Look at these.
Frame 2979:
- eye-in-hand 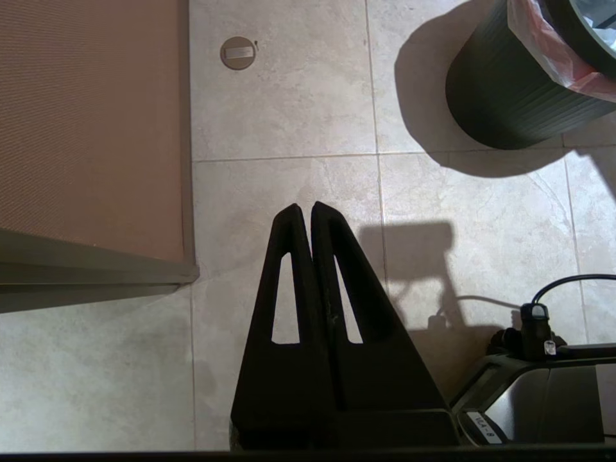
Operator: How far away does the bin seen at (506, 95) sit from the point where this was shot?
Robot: Approximately 58.3 centimetres.
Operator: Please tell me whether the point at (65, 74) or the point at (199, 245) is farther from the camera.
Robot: The point at (199, 245).
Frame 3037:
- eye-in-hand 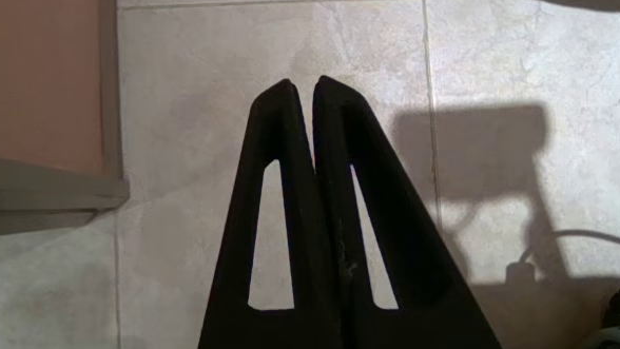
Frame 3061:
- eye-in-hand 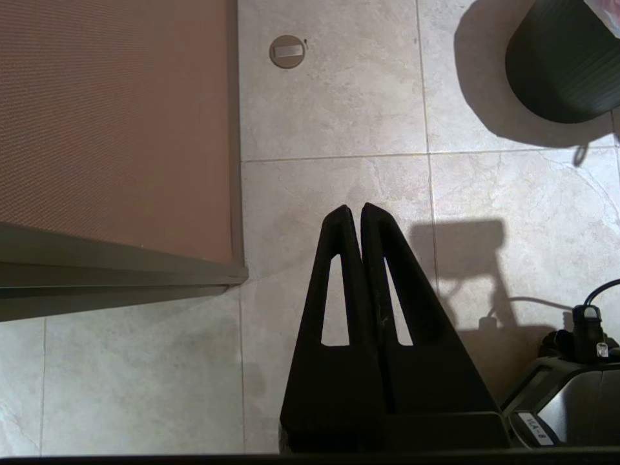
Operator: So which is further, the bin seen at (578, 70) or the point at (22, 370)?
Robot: The point at (22, 370).
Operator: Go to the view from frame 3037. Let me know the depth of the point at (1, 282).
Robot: Approximately 62.6 centimetres.
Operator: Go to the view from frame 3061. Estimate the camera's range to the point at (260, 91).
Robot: Approximately 69.0 centimetres.
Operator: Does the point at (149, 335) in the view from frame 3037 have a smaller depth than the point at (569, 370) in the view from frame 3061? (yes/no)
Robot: No.
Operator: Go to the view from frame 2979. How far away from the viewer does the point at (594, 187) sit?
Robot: Approximately 72.0 centimetres.
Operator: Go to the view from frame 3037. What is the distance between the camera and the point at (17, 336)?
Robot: Approximately 62.6 centimetres.
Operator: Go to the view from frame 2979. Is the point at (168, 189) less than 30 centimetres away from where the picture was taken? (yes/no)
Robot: No.
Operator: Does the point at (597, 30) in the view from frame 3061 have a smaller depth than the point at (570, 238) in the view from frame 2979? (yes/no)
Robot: Yes.
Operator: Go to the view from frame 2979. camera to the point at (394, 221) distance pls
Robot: Approximately 68.1 centimetres.
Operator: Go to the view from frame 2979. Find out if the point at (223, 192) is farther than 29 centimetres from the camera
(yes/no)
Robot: Yes.
